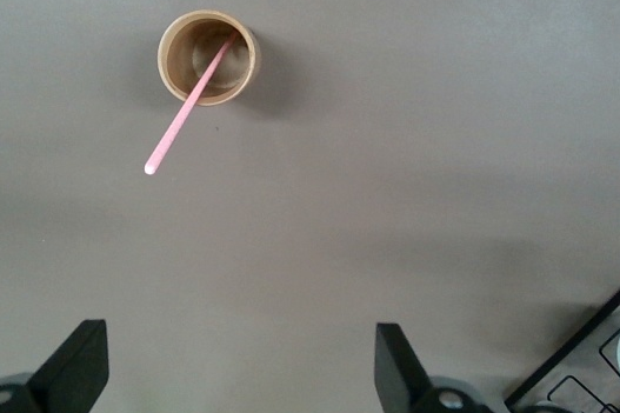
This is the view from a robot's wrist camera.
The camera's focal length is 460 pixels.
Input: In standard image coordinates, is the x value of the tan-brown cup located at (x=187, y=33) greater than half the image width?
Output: no
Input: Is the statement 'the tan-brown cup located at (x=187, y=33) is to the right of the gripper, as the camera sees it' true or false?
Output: false
